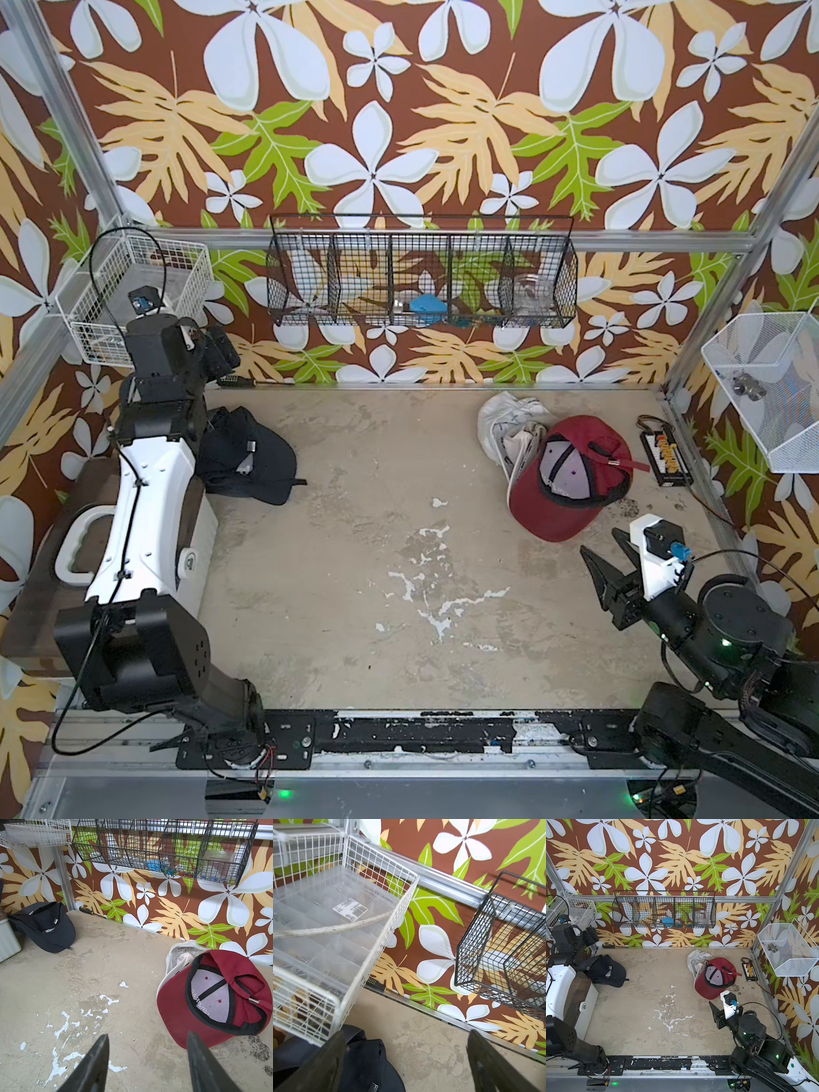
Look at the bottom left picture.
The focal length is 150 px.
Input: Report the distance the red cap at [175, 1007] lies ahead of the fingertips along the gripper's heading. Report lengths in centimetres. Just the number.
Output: 22.4
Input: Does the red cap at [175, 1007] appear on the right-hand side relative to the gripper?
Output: Yep
